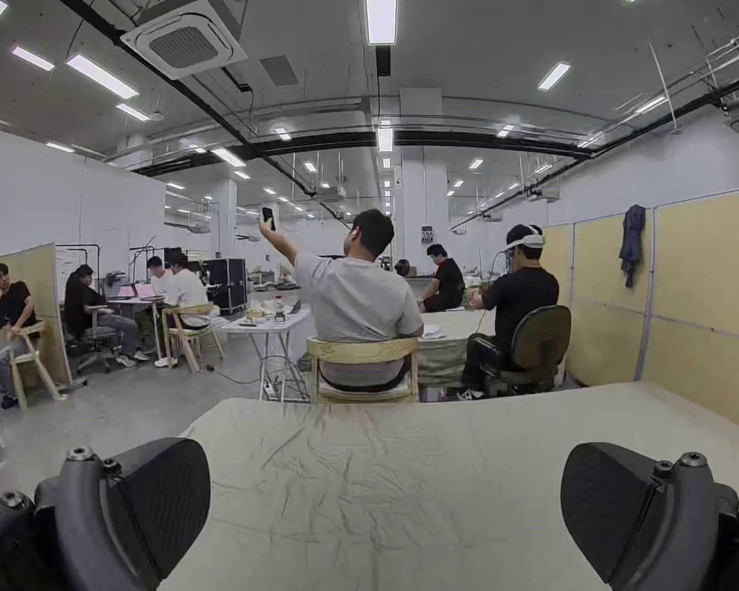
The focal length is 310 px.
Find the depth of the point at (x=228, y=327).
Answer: Roughly 176.8cm
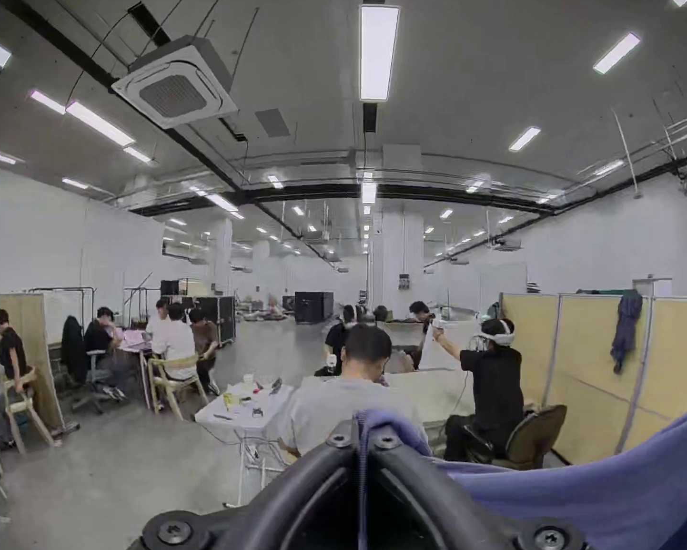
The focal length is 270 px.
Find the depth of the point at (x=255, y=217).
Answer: Roughly 725.8cm
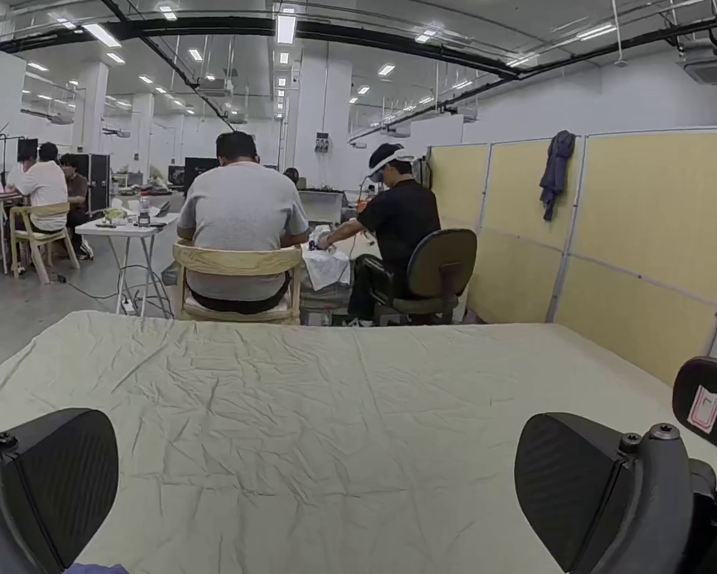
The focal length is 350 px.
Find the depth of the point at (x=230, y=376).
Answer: Roughly 86.7cm
